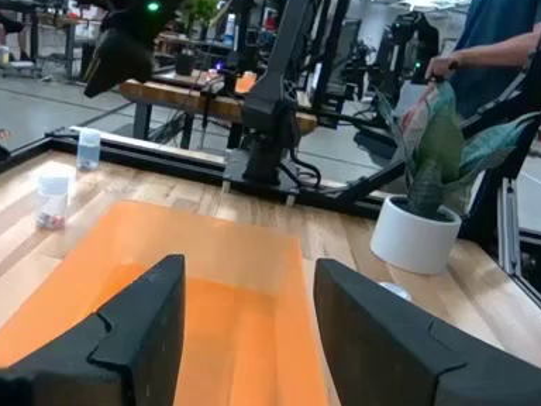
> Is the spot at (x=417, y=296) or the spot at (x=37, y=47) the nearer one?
the spot at (x=417, y=296)
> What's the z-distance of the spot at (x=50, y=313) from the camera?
1.0 feet
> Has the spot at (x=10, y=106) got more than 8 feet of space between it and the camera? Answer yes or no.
yes
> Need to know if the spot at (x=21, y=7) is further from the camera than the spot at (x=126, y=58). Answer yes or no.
yes
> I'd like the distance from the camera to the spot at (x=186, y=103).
5.3 feet
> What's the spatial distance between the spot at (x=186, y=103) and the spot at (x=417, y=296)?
4.2 feet
